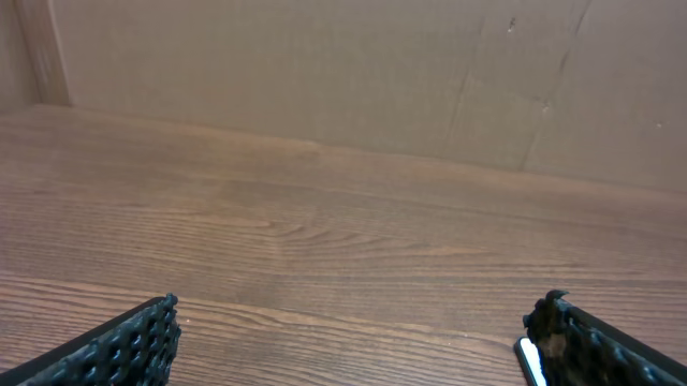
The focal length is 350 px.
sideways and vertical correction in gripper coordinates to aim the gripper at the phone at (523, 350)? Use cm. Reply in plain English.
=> Move 15.1 centimeters to the right and 17.5 centimeters down.
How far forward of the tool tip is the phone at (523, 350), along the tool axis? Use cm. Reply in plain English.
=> 13.4 centimeters or so.
